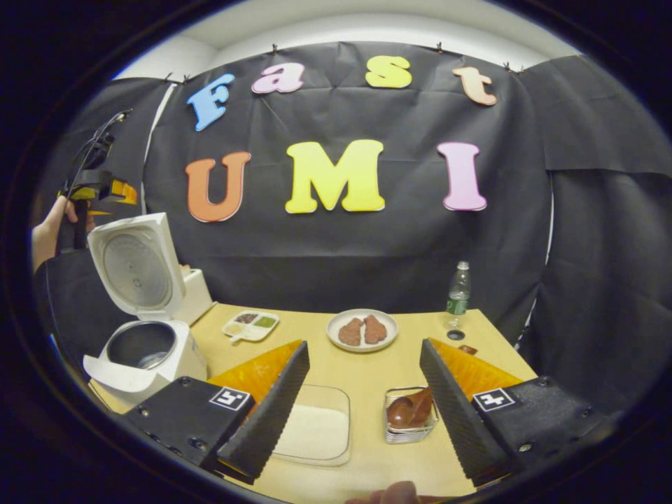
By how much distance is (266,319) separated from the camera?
674mm

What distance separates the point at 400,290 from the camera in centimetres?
78.8

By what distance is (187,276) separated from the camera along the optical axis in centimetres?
64.5

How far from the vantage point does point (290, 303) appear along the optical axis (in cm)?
83.8

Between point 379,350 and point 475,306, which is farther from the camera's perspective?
point 475,306

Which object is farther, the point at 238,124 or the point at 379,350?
the point at 238,124

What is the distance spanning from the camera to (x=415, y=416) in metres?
0.226

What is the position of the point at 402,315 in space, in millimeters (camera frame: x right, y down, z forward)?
(216, 239, 695)

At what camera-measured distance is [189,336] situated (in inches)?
13.68

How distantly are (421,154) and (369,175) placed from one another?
21.7cm

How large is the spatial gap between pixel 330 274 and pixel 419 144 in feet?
2.126

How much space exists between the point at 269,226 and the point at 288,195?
0.469 ft

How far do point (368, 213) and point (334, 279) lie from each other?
0.293m

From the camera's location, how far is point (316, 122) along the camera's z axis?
2.422 feet

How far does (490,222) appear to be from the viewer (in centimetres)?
70.0

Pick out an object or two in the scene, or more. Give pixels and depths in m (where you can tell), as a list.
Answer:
- white rice cooker (149,350)
- tan bench (369,371): 0.443 m

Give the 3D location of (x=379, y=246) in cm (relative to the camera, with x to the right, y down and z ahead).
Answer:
(15.2, -2.4, 77.2)
